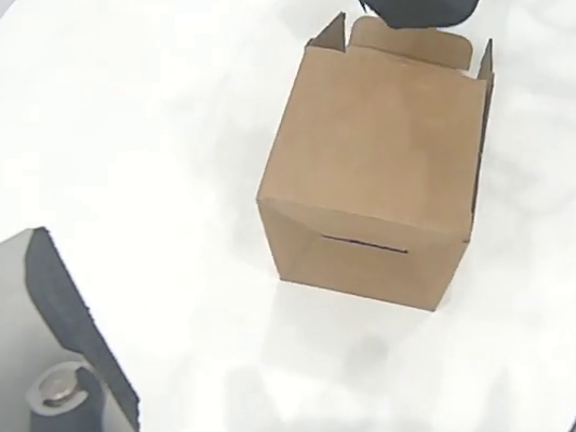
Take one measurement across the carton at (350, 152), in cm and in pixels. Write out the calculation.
Actual size ≈ 8.0 cm
Edges: (276, 137), (478, 180)
Size in pixels = √((478 − 276)² + (180 − 137)²) = 207 px
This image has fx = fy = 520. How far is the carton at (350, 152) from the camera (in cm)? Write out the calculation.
Distance from the camera = focal length × actual size / size in pixels = 520 × 8.0 / 207 = 20.1 cm
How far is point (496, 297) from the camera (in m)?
0.263
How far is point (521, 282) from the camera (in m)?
0.268
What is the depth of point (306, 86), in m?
0.214
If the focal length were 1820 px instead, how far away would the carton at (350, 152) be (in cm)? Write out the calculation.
Distance from the camera = focal length × actual size / size in pixels = 1820 × 8.0 / 207 = 70.3 cm
